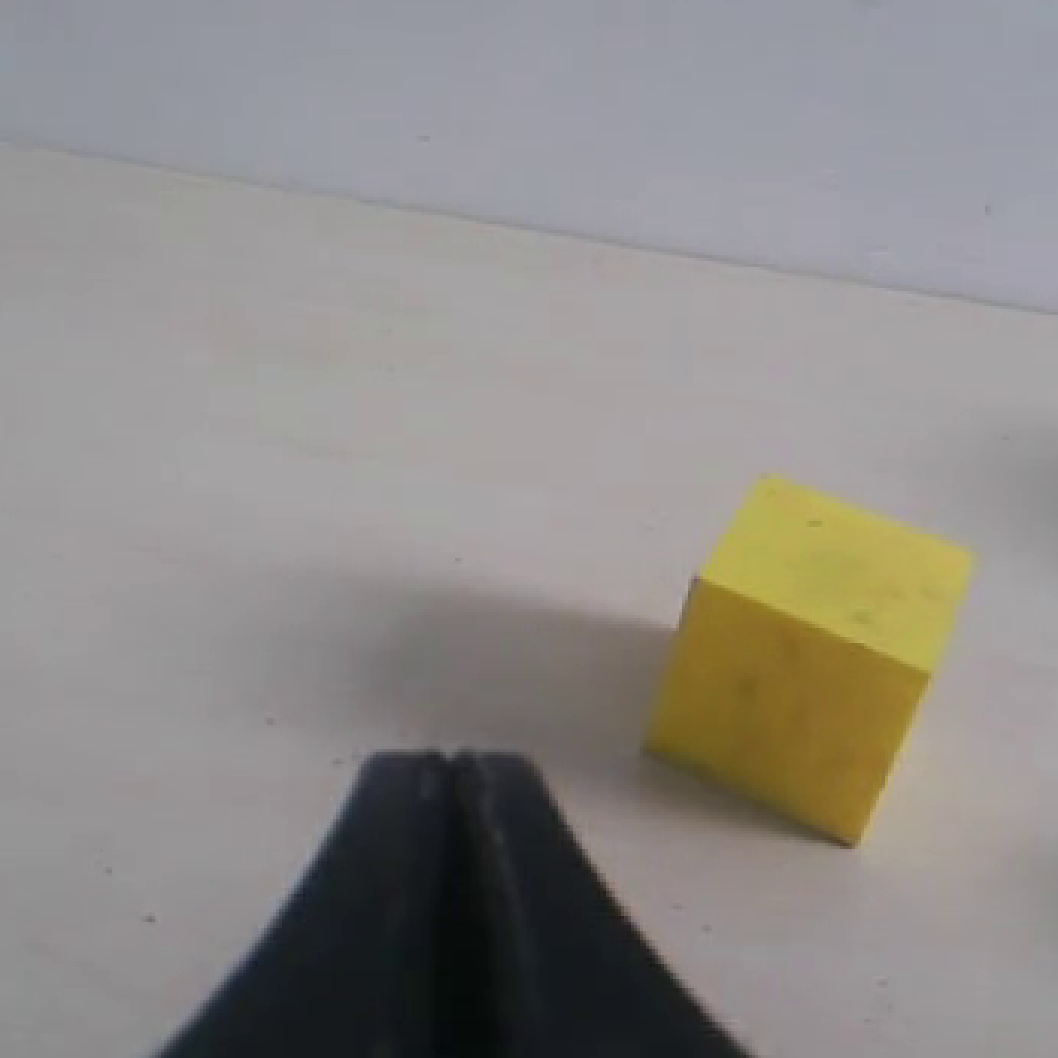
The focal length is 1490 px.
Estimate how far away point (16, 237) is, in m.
0.596
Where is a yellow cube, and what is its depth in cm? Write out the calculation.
Pixel: (820, 616)
Edge pixels: (742, 790), (865, 513)
Apparent span = √((865 - 742)² + (790 - 513)²) = 303 px
Actual span ≈ 8.0 cm
Depth = focal length · actual span / apparent span = 1490 · 8.0 / 303 = 39.3 cm
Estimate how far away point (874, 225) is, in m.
0.673
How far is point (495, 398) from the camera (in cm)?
54.9
